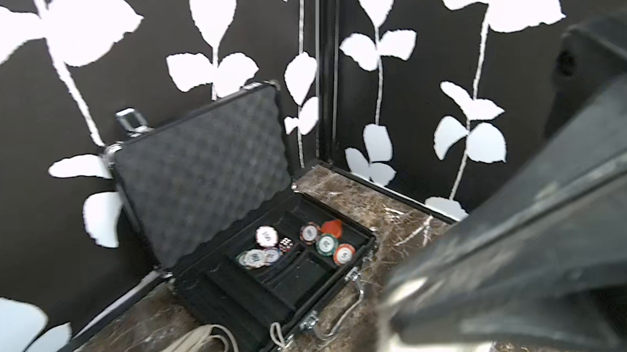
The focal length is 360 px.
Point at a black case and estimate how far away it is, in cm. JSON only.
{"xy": [202, 172], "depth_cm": 57.5}
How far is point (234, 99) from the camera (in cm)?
59.0
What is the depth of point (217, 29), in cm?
56.5
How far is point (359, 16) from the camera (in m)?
0.73
